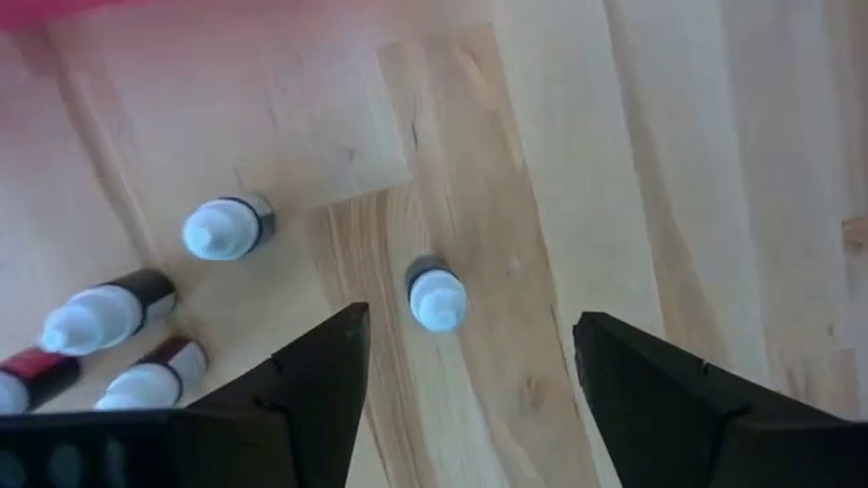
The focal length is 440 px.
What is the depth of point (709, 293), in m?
0.19
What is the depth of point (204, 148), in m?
0.15
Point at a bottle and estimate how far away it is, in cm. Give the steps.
Position in the image: (113, 309)
Edges: (39, 340), (175, 289)
Apparent size = sqrt((175 - 39)^2 + (340 - 289)^2) = 145 px
True size ≈ 4.4 cm
Distance from the camera = focal length * true size / apparent size = 440 * 4.4 / 145 = 13.4 cm
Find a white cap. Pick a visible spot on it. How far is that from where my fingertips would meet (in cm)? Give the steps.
Where the fingertips would meet: at (478, 324), depth ≈ 11.0 cm
White cap: at (438, 293), depth ≈ 13.0 cm
Forward = object depth - fingertip depth = 13.0 - 11.0 = 2.0 cm
Right of the fingertips ≈ -1.0 cm
Down from the fingertips ≈ -0.6 cm
Distance = sqrt(forward^2 + right^2 + down^2) = sqrt(2.0^2 + (-1.0)^2 + (-0.6)^2) = 2.3 cm
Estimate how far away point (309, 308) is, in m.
0.17
